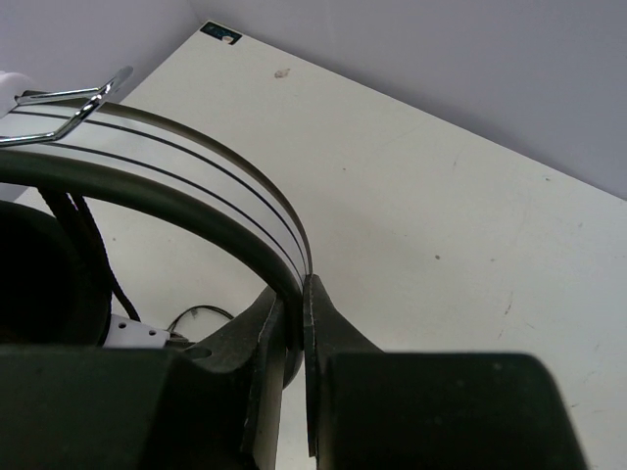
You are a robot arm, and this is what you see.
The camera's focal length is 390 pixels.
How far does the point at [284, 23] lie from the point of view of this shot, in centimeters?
about 72.5 centimeters
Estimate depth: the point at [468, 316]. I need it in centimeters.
about 50.4 centimeters
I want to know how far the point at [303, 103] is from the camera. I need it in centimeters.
about 71.4 centimeters
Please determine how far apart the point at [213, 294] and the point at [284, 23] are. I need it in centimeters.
about 52.4 centimeters
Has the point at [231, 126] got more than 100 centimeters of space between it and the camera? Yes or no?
no
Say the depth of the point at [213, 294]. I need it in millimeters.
about 582 millimeters
